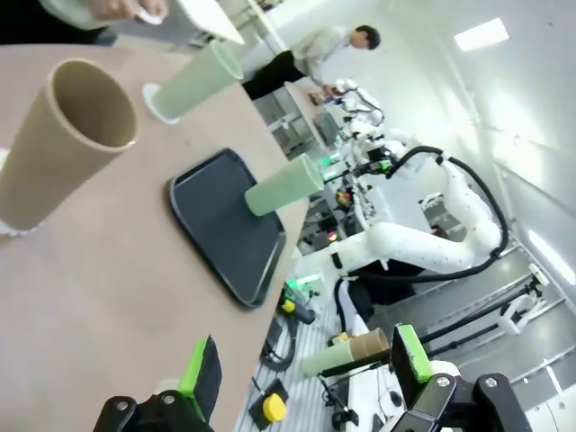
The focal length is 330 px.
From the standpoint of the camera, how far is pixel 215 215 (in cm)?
58.1

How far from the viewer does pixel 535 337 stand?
2.44 metres

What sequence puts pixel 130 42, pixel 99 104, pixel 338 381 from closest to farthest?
pixel 99 104, pixel 338 381, pixel 130 42

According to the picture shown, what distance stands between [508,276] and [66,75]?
13.815ft

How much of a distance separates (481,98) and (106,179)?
3.79 meters

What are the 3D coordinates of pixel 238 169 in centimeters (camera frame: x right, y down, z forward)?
(-11.4, -12.1, 75.3)

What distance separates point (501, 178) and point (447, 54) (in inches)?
66.34

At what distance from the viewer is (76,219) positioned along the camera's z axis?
31.5 cm

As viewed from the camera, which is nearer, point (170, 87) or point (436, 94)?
point (170, 87)

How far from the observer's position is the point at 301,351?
943 mm

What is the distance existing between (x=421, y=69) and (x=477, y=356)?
13.004ft

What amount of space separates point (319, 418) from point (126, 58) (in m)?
1.01

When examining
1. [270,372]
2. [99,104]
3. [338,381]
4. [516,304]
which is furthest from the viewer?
[516,304]

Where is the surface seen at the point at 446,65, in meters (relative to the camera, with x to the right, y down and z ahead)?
(1.977, -1.938, 3.409)

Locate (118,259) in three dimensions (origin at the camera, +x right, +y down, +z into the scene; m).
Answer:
(-0.198, 0.045, 0.350)

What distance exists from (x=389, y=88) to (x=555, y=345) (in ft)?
13.46

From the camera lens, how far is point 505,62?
88.10 inches

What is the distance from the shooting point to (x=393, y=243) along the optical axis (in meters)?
0.96

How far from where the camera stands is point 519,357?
240.6 centimetres

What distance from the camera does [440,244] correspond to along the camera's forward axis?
944mm

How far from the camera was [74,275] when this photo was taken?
0.28 meters

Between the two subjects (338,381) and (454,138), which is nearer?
(338,381)
